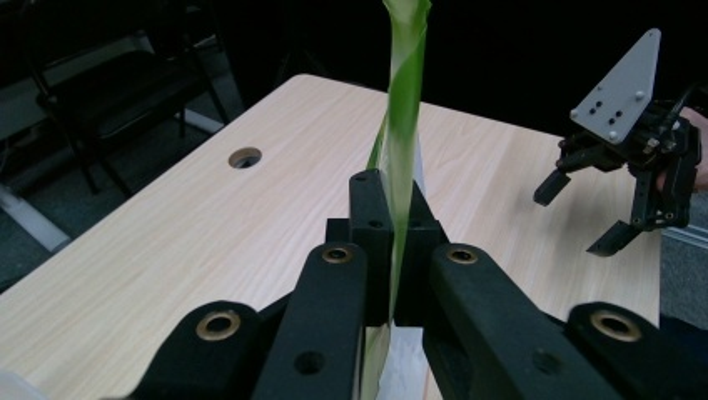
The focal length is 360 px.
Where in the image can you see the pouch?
(401,125)

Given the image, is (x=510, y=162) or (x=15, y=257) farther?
(x=15, y=257)

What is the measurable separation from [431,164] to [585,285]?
0.233 m

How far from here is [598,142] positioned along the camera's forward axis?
0.353 m

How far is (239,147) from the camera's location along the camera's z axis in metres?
0.556

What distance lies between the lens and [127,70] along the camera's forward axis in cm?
122.9

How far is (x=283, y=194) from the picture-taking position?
479 mm

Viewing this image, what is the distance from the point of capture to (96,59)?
4.234 ft

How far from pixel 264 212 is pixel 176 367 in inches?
16.44

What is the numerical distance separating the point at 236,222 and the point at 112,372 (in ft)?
0.633

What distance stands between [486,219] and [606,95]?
182 mm

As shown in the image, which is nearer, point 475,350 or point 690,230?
point 475,350

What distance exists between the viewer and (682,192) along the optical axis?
0.289m

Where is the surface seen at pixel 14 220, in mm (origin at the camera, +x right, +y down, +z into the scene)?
(-1293, 78, 1369)

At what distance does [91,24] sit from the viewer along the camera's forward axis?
0.914 metres

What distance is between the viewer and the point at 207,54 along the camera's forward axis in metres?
2.270

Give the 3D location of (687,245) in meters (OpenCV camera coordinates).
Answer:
(1.087, 0.149, 1.174)

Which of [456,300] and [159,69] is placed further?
[159,69]
